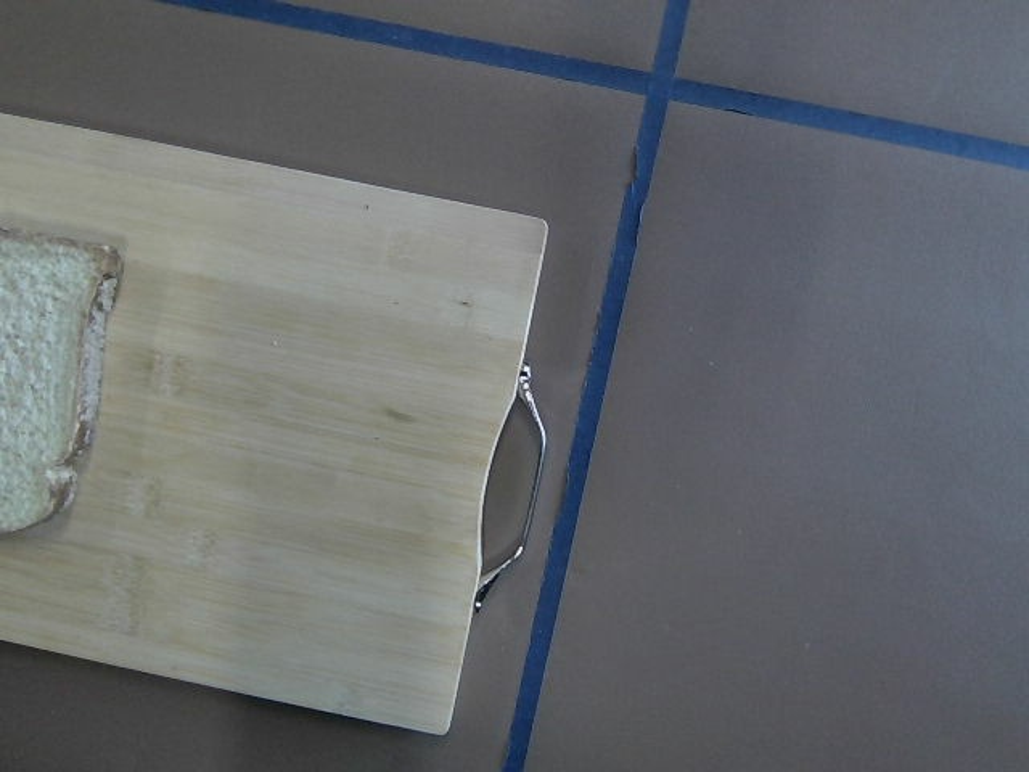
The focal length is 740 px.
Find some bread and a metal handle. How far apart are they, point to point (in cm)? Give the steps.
Bread: at (58, 282), depth: about 33.0 cm
Metal handle: at (523, 393), depth: about 34.5 cm
Gap in the image plane: about 21.3 cm
Depth gap = 34.5 - 33.0 = 1.5 cm
Total distance = sqrt(gap in the image plane^2 + depth gap^2) = sqrt(21.3^2 + 1.5^2) = 21.4 cm
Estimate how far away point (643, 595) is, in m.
0.349
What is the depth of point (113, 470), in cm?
34.4
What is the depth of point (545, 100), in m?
0.342
